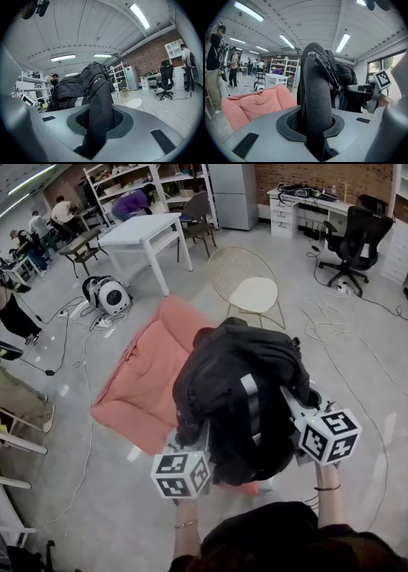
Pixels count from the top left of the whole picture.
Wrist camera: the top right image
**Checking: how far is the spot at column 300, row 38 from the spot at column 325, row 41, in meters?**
1.298 m

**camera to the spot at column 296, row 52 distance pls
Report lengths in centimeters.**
357.2 cm

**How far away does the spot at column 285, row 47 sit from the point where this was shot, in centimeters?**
318.3 cm

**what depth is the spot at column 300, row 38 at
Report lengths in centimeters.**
213.9 cm

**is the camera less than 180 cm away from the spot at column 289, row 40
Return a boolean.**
false

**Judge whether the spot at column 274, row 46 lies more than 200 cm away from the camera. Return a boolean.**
true

